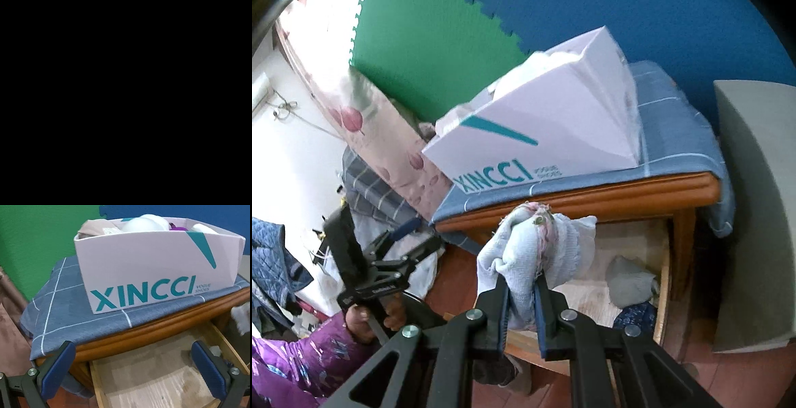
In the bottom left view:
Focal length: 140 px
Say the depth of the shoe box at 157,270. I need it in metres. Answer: ~0.185 metres.
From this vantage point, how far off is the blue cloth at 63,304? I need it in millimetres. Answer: ~247 millimetres.
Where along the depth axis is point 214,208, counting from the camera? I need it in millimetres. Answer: ~437 millimetres.
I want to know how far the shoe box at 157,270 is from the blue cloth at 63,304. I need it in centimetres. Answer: ~18.2 centimetres.
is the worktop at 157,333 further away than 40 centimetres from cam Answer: No.
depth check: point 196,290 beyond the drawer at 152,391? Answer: No.
